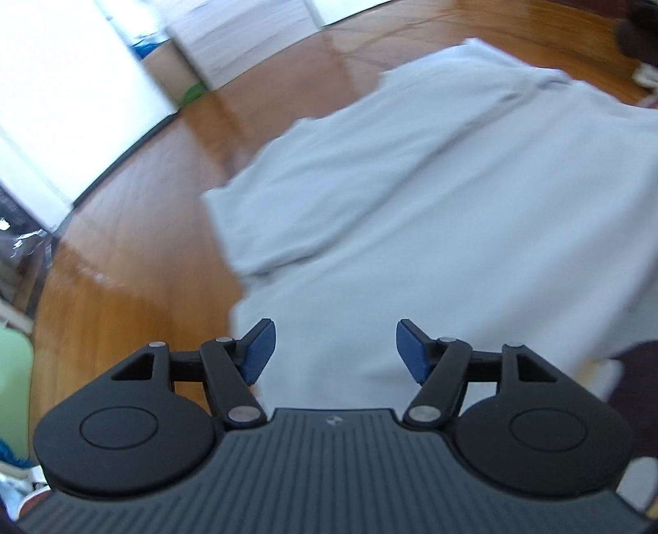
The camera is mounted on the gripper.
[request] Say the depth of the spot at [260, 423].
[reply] Roughly 62 millimeters from the viewpoint.
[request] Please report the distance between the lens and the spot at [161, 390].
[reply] It's 66 millimeters away.
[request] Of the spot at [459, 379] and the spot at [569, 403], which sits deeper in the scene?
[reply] It would be the spot at [459, 379].
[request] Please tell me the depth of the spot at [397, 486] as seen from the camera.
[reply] About 43 millimeters from the camera.
